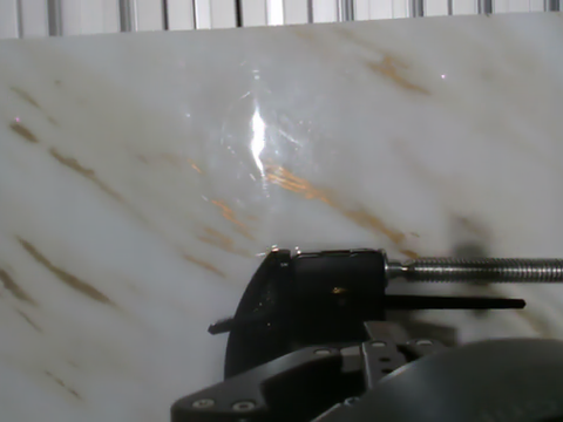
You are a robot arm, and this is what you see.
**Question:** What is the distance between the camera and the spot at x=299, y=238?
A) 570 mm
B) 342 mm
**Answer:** B

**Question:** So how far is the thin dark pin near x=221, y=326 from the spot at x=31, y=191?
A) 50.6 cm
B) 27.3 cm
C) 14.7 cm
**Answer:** C

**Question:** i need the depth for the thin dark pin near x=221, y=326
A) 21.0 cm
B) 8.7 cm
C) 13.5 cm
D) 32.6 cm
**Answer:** D

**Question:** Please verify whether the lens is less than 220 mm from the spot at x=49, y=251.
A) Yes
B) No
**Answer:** B

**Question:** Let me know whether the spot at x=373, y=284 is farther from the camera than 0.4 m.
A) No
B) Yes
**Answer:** A

